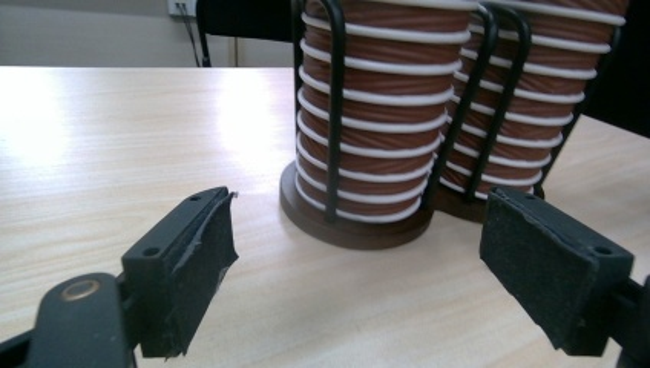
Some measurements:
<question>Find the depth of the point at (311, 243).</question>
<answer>around 19.6 cm</answer>
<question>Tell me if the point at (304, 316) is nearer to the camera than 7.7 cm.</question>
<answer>no</answer>
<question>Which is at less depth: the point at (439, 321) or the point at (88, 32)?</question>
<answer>the point at (439, 321)</answer>
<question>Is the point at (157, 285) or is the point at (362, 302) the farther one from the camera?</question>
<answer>the point at (362, 302)</answer>
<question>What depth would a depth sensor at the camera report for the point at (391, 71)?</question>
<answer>around 15.0 cm</answer>
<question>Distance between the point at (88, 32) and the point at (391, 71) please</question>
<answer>around 161.1 cm</answer>
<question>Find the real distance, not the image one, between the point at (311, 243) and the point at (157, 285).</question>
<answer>around 13.5 cm</answer>
